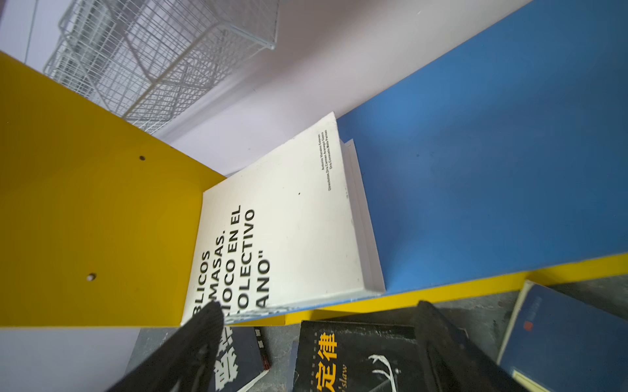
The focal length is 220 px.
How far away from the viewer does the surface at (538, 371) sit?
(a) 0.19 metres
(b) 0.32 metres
a
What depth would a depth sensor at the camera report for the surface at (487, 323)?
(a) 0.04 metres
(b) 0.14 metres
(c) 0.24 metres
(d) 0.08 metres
c
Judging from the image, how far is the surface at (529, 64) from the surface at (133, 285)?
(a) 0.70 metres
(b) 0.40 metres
b
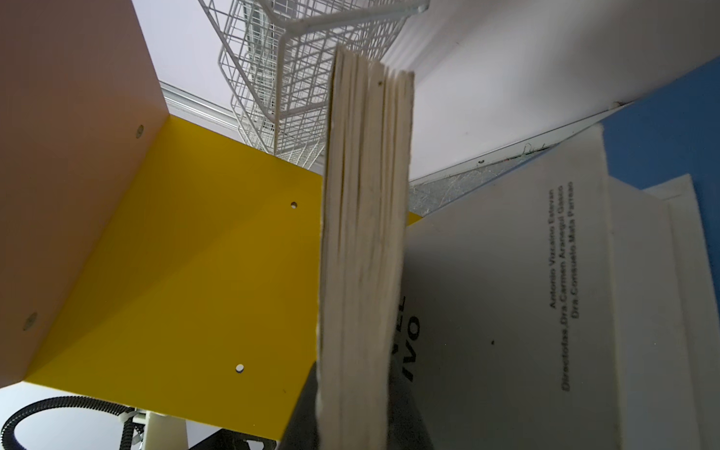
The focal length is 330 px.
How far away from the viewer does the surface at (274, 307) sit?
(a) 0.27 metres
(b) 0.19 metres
a
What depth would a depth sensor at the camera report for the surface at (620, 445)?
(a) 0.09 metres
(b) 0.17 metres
a
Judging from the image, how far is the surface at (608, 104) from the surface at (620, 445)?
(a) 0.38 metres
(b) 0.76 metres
a
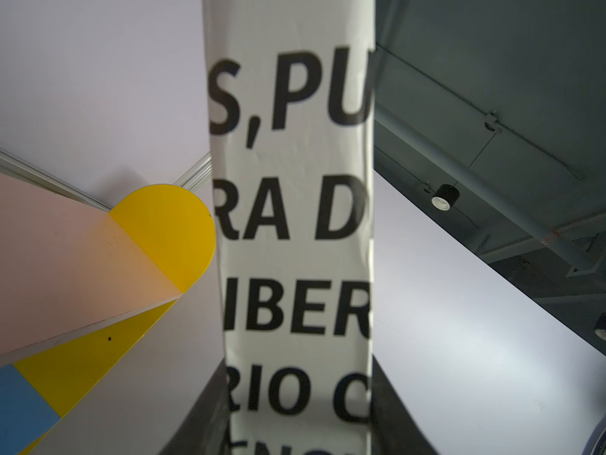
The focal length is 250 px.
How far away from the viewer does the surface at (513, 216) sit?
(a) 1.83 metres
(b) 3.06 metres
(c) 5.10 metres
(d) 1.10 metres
a
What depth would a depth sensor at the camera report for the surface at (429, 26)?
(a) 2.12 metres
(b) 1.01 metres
a
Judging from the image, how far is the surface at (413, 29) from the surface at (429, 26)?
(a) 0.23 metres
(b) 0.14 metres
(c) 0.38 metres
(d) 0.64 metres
b
